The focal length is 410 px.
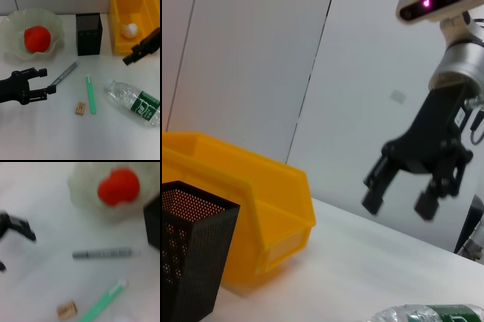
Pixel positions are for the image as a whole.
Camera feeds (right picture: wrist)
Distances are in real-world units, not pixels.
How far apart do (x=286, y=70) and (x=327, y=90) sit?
134 mm

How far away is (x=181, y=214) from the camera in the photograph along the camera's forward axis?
392 mm

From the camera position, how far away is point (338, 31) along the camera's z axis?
88.3 cm

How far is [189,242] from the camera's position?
0.31 metres

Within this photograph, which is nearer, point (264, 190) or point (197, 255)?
point (197, 255)

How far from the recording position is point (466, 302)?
1.944 ft

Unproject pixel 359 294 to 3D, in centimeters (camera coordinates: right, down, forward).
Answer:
(4.7, 16.9, 52.1)

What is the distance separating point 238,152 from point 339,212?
0.34 m

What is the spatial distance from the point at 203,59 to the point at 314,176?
1.403 ft

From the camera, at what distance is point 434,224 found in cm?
87.1

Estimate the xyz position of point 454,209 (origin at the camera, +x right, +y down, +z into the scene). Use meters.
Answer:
(0.271, 0.101, 0.858)

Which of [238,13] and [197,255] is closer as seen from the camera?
[197,255]

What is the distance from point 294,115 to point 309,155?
0.10 meters

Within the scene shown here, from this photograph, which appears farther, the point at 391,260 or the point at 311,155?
the point at 311,155

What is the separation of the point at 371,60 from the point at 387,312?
0.60 metres

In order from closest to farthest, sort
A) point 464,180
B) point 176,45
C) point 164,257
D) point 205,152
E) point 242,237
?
point 164,257
point 242,237
point 176,45
point 205,152
point 464,180

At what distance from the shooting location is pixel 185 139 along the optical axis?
0.58 metres

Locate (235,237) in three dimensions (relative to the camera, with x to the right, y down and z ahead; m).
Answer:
(-0.095, 0.082, 0.438)

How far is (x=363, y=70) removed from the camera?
87.8 cm

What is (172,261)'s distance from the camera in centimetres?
31.9

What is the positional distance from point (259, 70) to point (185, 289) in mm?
462

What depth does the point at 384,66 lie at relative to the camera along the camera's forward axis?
865 millimetres

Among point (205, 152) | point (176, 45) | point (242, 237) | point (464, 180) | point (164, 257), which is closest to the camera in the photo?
point (164, 257)
